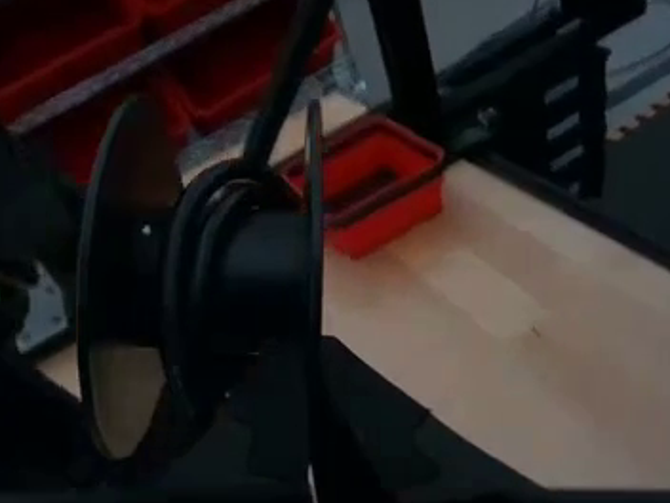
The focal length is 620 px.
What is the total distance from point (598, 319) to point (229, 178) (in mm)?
344

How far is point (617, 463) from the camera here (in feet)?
1.121

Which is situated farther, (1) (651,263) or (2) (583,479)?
(1) (651,263)

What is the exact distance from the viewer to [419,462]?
0.065 m

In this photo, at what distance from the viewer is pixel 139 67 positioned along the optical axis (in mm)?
1771

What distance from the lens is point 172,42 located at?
1.739 m

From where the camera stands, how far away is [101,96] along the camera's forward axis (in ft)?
5.877

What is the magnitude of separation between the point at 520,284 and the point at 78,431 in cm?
34.5

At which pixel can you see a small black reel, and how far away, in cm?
[204,271], 12.3 cm

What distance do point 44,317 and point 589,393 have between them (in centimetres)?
45.3

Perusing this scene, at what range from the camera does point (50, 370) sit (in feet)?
1.714

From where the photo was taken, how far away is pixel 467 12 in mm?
2758

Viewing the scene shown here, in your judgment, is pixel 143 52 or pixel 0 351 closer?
pixel 0 351

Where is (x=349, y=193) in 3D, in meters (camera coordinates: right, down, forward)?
(0.011, -0.054, 0.578)

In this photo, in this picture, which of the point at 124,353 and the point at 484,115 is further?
the point at 484,115

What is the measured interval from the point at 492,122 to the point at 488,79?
44 mm

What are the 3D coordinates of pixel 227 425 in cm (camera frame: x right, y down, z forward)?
(-1.2, 2.0, 7.0)

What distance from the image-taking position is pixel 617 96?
6.322 feet
